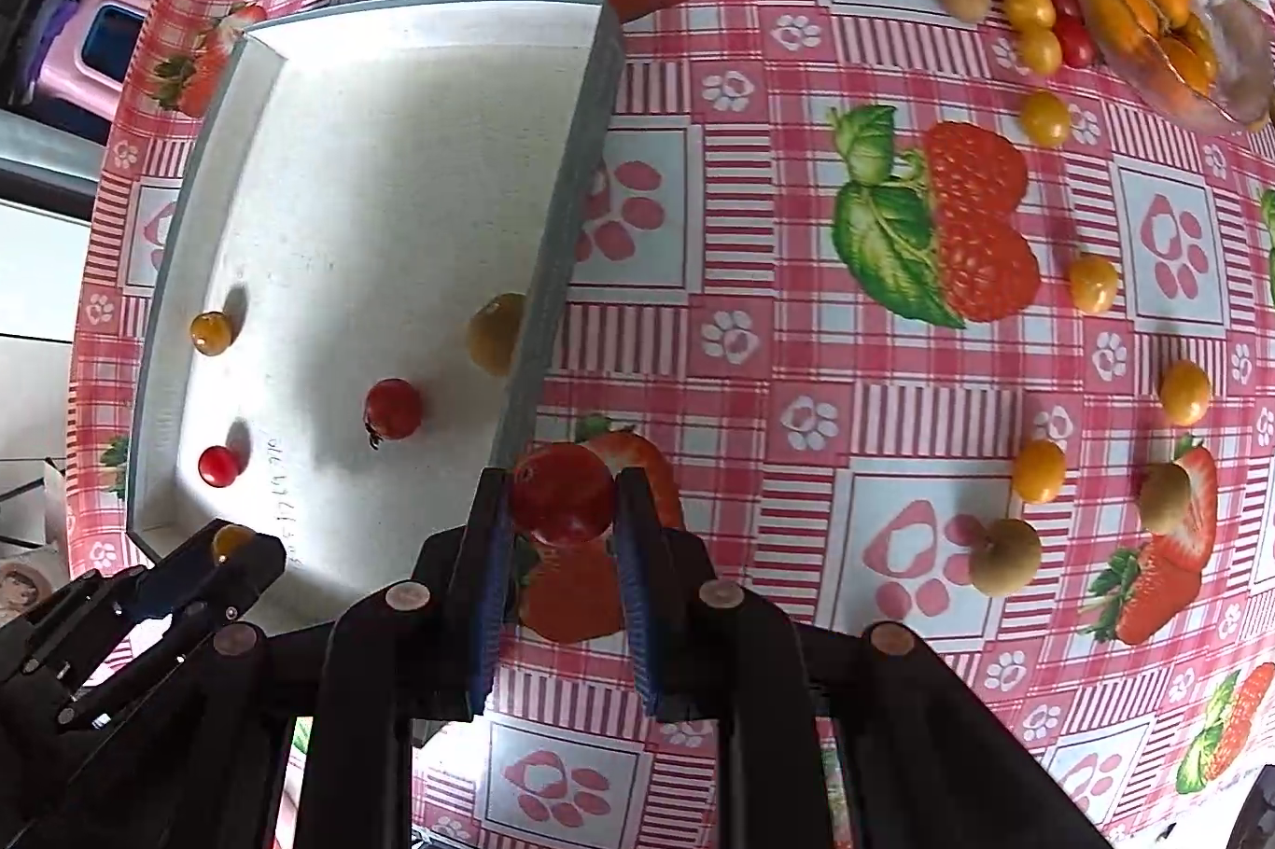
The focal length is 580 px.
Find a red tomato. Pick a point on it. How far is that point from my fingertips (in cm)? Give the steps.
Where the fingertips would meet: at (565, 501), depth ≈ 12.9 cm
Red tomato: at (561, 499), depth ≈ 11.1 cm
Ahead = object depth - fingertip depth = 11.1 - 12.9 = -1.8 cm
Right of the fingertips ≈ -0.1 cm
Down from the fingertips ≈ -0.5 cm
Straight-line distance = √(ahead² + right² + down²) = √((-1.8)² + (-0.1)² + (-0.5)²) = 1.9 cm
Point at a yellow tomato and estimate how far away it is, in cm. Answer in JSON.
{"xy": [1038, 474], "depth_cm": 13.8}
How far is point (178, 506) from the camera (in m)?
0.271
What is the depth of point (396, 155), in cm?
23.8
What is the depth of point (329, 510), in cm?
23.2
